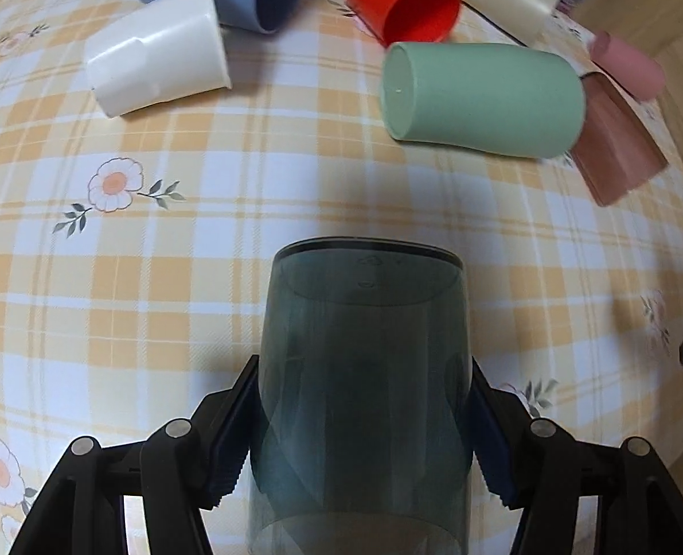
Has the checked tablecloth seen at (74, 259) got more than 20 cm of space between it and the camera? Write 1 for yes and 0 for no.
0
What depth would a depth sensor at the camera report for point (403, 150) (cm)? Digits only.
18.7
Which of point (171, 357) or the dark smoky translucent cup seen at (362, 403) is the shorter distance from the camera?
dark smoky translucent cup seen at (362, 403)
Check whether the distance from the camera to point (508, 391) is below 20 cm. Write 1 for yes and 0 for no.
1
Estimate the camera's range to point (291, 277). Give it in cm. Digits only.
9.6
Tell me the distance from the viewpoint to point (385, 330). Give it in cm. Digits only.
8.5
